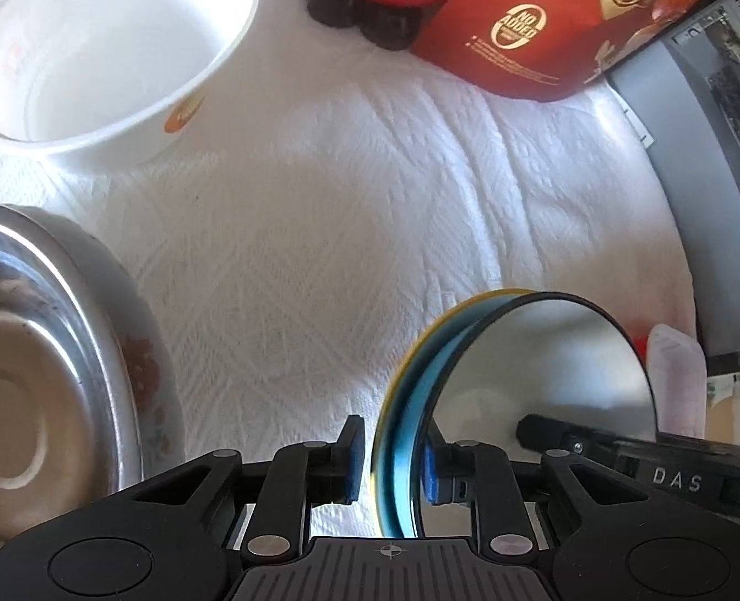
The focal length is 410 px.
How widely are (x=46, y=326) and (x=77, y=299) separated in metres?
0.06

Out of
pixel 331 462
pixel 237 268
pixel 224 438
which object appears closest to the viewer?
pixel 331 462

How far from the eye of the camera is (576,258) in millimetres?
292

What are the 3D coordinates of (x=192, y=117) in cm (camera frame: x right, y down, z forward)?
(-10.0, -10.4, 20.1)

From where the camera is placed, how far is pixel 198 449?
166 millimetres

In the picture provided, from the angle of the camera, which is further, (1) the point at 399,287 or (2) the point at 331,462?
(1) the point at 399,287

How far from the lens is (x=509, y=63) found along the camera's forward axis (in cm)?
26.5

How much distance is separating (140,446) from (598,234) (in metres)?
0.35

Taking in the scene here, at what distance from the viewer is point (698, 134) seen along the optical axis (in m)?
0.28

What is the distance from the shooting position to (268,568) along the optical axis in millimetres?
52

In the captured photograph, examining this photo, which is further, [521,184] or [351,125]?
[521,184]

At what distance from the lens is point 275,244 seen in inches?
8.07

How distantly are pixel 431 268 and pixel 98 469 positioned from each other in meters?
0.20

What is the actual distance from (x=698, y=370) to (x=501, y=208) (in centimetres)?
24.9

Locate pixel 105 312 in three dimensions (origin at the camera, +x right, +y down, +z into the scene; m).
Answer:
(-0.088, 0.003, 0.116)

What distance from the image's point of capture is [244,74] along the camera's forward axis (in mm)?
218

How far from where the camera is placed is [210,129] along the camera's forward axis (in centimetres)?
20.4

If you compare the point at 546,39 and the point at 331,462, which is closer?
the point at 331,462

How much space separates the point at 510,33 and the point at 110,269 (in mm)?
285

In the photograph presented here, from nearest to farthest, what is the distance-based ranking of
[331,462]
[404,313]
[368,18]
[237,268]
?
1. [331,462]
2. [237,268]
3. [404,313]
4. [368,18]

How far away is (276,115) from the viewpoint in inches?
8.71

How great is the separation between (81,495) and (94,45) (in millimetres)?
249

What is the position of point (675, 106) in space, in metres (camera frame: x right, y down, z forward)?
(0.302, -0.203, 0.295)
